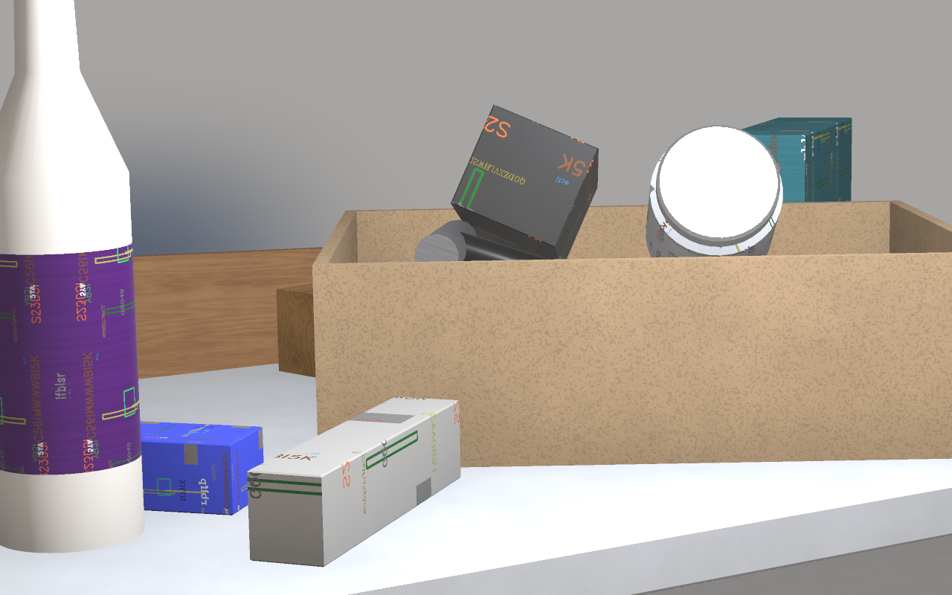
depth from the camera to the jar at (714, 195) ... 124.1 centimetres.
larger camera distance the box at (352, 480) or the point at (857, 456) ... The point at (857, 456).
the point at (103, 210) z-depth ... 97.6 centimetres.
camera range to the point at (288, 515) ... 95.6 centimetres.
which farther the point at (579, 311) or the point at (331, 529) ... The point at (579, 311).
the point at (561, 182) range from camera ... 118.7 centimetres.
